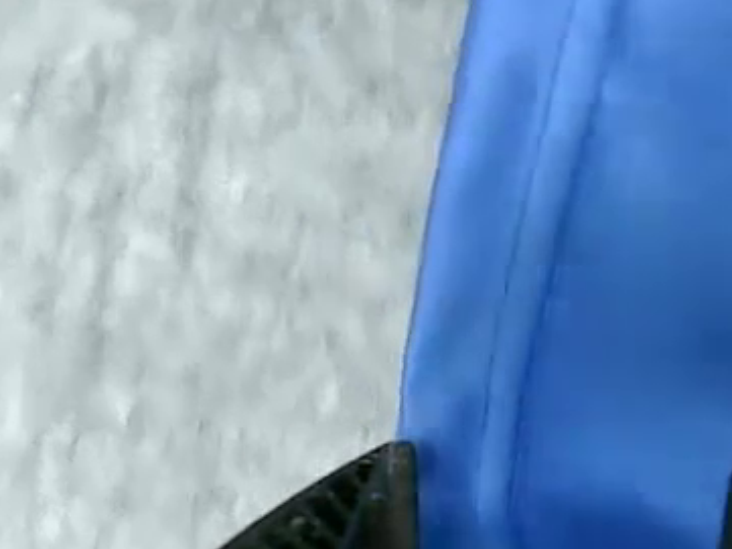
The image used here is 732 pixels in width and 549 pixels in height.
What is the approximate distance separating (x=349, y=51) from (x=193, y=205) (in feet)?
0.105

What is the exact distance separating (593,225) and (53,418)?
90 millimetres

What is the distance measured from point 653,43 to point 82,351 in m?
0.096

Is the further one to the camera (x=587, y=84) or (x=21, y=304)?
(x=21, y=304)

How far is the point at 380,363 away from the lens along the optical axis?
14.4 centimetres

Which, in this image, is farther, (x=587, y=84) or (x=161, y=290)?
(x=161, y=290)

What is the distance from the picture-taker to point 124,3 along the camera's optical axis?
0.421 ft

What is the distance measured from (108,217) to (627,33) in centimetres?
7.7

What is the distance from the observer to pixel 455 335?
0.412 feet

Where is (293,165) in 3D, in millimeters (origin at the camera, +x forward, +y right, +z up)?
(134, -10, 16)

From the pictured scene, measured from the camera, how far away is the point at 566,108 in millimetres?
122

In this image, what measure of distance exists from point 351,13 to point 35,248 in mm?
58

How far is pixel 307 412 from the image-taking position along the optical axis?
0.148 meters

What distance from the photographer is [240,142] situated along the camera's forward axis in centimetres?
13.3

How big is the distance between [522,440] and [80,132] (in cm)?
7.7

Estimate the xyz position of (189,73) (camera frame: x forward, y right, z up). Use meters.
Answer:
(0.131, -0.024, 0.027)

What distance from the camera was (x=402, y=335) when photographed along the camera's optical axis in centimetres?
14.2

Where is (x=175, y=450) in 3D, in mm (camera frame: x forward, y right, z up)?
(153, -31, -29)

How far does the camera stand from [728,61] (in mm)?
119

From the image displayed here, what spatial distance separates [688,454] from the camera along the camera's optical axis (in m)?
0.137
